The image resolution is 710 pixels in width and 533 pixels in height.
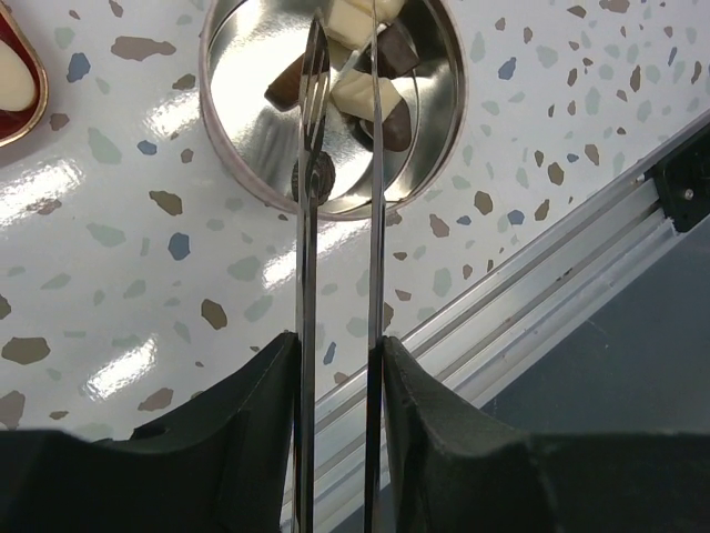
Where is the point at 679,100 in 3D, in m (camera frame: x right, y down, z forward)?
(0.278, -0.148, 0.374)

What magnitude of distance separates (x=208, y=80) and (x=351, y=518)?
0.981 feet

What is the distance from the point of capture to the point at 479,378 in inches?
13.31

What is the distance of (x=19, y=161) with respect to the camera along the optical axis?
0.218 metres

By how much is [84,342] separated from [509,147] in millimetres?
307

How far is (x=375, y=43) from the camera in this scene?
0.241 meters

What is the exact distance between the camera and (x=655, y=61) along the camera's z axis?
35.8cm

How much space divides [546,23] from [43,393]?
408mm

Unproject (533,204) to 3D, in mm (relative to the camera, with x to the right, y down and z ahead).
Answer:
(133, -51, 336)

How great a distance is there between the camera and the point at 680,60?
0.368 m

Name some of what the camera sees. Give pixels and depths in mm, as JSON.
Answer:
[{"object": "chocolate", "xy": [391, 50], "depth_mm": 245}]

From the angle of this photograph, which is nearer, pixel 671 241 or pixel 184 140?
pixel 184 140

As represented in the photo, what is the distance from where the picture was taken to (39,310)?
231 mm

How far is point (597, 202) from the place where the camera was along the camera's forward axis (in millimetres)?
357

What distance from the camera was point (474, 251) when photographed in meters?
0.323

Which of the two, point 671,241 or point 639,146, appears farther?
point 671,241

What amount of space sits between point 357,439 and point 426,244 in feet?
0.482

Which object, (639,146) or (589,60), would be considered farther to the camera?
(639,146)
